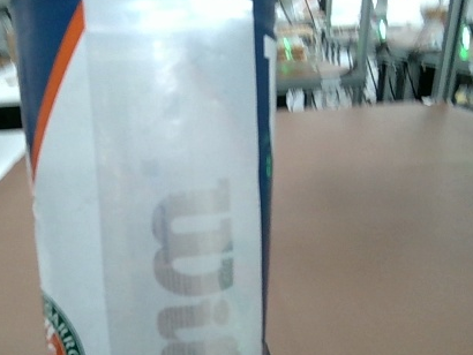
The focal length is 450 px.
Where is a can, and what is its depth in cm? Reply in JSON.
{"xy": [151, 193], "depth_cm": 9.8}
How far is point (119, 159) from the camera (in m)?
0.10
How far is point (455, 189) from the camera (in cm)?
76.3
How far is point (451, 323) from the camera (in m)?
0.46
